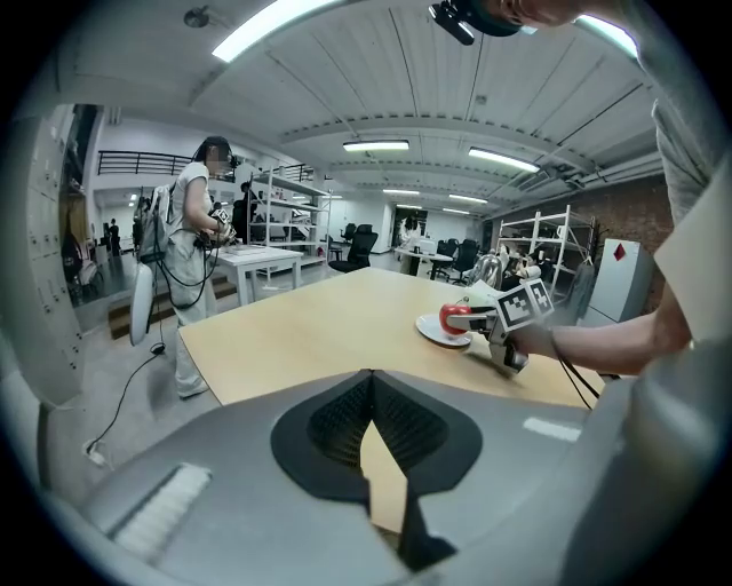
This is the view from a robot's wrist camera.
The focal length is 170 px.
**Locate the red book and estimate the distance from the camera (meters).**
I can't answer that: there isn't a red book in the photo.

